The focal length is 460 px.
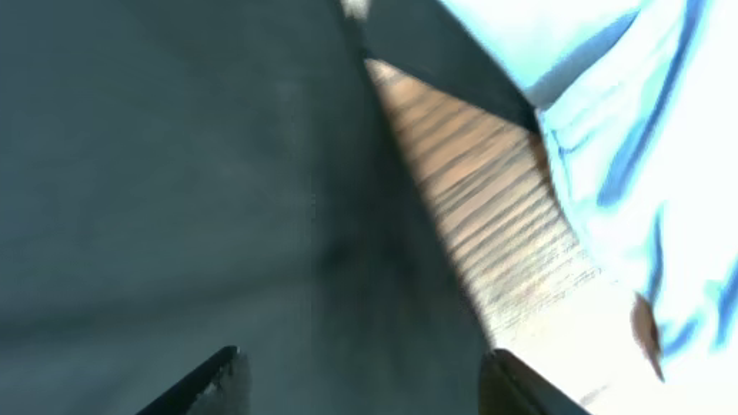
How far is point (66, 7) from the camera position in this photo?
142 mm

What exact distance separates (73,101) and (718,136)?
198 millimetres

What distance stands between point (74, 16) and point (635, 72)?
0.168m

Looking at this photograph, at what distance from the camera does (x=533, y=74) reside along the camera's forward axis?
0.434ft

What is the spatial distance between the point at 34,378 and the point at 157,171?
0.116 metres

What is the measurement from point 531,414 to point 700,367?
0.374ft

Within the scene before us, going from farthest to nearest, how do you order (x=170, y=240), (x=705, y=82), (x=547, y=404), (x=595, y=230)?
1. (x=170, y=240)
2. (x=595, y=230)
3. (x=705, y=82)
4. (x=547, y=404)

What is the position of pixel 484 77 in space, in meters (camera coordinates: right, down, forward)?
(0.034, -0.039, 0.138)

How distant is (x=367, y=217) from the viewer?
0.156 meters

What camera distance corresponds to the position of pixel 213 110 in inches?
5.86

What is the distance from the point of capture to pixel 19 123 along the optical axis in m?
0.157

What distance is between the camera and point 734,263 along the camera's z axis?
0.141 m

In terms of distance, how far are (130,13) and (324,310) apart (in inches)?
4.61

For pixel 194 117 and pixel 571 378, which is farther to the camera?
pixel 571 378

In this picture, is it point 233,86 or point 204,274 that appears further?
point 204,274

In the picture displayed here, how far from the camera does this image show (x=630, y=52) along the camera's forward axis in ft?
0.407

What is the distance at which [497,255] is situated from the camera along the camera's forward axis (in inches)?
6.19

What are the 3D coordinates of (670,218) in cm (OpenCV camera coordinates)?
(9.0, 0.3, 13.8)

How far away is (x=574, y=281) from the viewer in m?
0.158

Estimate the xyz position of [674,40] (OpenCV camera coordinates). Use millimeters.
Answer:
(82, -45, 124)

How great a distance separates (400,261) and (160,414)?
0.344 ft

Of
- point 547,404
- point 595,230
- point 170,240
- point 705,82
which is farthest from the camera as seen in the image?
point 170,240
